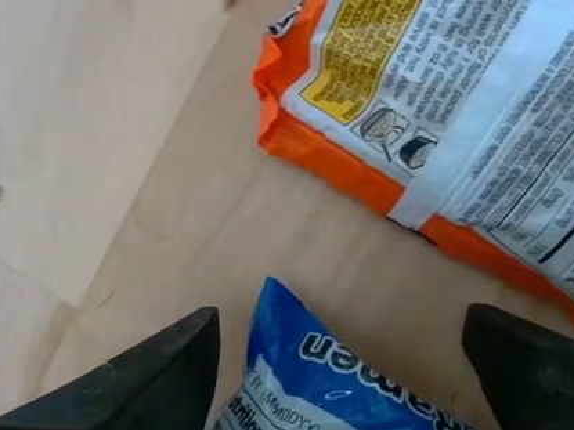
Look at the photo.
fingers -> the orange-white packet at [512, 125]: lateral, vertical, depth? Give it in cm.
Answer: Right by 2.6 cm, up by 5.0 cm and back by 1.4 cm.
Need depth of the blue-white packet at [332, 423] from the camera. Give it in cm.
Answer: 7.8 cm.
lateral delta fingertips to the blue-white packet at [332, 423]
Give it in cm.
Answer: Left by 0.6 cm.
